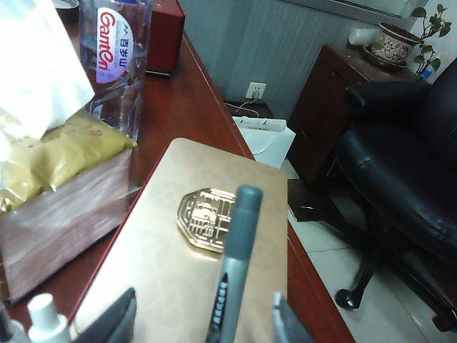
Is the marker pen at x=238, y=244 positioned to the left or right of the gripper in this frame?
Right!

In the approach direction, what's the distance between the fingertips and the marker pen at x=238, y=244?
Approx. 0.010 m.

